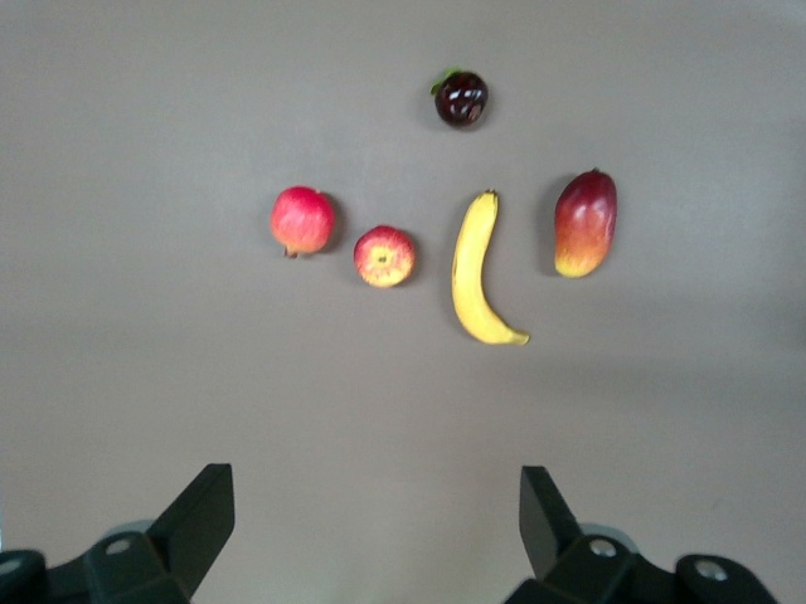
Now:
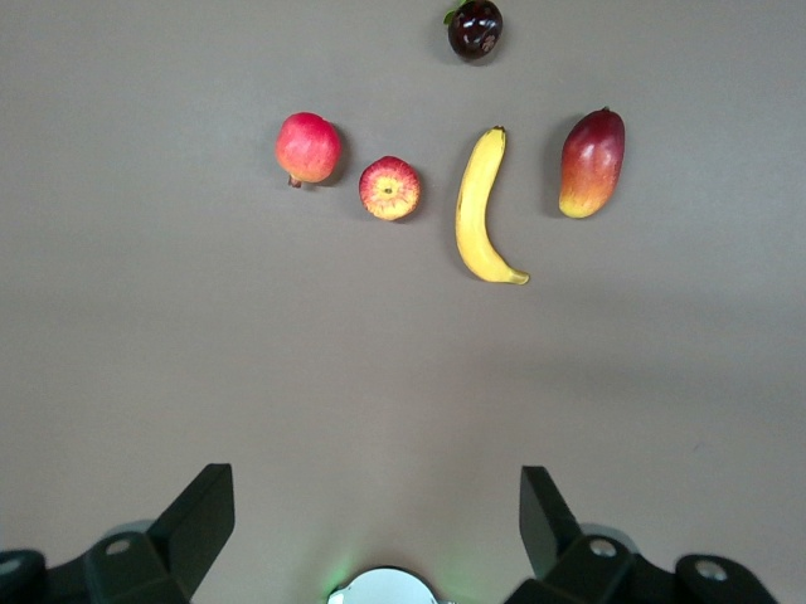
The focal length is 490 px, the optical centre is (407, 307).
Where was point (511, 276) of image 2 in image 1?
[511, 336]
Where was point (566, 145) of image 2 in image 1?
[558, 206]
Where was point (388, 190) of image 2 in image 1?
[382, 259]
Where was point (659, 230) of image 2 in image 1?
[659, 285]
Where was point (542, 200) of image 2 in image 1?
[538, 260]
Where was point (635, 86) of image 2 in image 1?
[624, 144]
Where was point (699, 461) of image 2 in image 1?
[720, 520]
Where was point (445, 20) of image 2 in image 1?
[431, 91]
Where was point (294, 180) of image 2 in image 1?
[289, 251]
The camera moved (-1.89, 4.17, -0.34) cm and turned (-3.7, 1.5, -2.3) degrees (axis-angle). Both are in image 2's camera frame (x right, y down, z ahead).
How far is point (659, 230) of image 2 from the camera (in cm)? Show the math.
Match in image 1: (659, 285)
Lens distortion: small
Corrected for the turn = (659, 285) rotated by (3.7, -1.5, 2.3) degrees = (645, 263)
Shift in y = 263 - 230 = 33 px
Pixels from centre = 263 - 307 = -44 px
Depth = (focal length * move down - pixels from centre * move ahead) / shift = (490 * 4.17 - (-44) * (-0.34)) / 33 = (2043.3 - 14.96) / 33 = 2028.34 / 33 = 61.5 cm
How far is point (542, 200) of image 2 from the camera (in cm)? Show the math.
Match in image 1: (538, 260)
Lens distortion: small
Corrected for the turn = (538, 260) rotated by (3.7, -1.5, 2.3) degrees = (528, 233)
Shift in y = 233 - 200 = 33 px
Pixels from centre = 233 - 307 = -74 px
Depth = (focal length * move down - pixels from centre * move ahead) / shift = (490 * 4.17 - (-74) * (-0.34)) / 33 = (2043.3 - 25.16) / 33 = 2018.14 / 33 = 61.2 cm
